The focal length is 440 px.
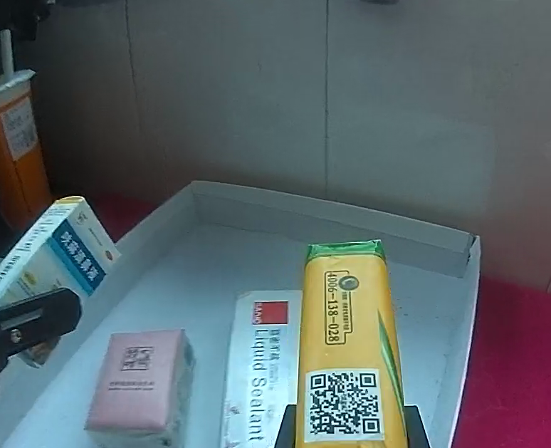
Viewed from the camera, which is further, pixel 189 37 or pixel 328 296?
pixel 189 37

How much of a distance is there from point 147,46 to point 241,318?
27.0 cm

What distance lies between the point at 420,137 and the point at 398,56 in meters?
0.062

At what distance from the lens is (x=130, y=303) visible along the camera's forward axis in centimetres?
32.4

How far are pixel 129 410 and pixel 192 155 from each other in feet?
0.848

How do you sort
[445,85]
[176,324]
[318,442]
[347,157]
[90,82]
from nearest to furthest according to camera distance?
[318,442]
[445,85]
[176,324]
[347,157]
[90,82]

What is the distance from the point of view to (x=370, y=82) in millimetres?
304

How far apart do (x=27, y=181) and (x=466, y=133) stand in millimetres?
389

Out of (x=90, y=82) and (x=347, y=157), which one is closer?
(x=347, y=157)

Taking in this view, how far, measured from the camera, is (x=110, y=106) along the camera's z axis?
0.428 m

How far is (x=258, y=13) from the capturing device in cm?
31.5

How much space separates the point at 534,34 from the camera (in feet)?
0.760

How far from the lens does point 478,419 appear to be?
216 mm

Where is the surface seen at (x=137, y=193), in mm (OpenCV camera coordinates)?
(-153, -37, 469)

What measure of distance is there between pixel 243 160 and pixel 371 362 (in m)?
0.311

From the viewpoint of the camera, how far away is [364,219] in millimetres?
340

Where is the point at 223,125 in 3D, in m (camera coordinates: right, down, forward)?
(-0.047, -0.087, 0.379)

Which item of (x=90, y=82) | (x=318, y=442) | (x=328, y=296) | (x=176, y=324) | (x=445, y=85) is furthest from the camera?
(x=90, y=82)

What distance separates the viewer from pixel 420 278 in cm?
32.1

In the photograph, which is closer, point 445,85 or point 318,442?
point 318,442

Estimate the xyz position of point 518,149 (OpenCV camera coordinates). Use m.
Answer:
(0.166, -0.059, 0.273)

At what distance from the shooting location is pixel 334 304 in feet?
0.359

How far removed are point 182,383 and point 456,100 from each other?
0.255 meters
